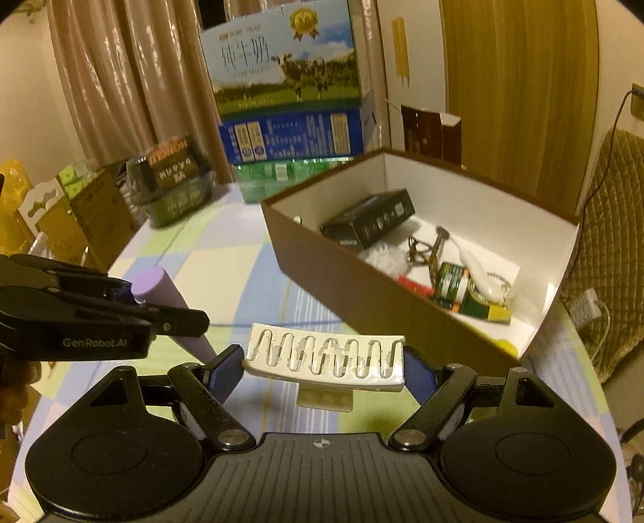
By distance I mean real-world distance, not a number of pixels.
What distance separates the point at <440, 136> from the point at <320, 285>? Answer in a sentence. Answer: Measured in 3D, the distance from the point at <440, 136> to the point at <320, 285> is 36.8 centimetres.
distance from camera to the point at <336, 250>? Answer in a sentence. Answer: In this image, the depth of the point at <336, 250> is roughly 28.6 centimetres.
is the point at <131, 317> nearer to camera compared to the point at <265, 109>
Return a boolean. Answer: true
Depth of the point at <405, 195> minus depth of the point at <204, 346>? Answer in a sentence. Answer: The additional distance from the camera to the point at <405, 195>, beyond the point at <204, 346>, is 24.3 centimetres.
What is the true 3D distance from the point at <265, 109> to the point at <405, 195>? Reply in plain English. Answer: Straight-line distance, the point at <265, 109> to the point at <405, 195>: 29.2 centimetres.
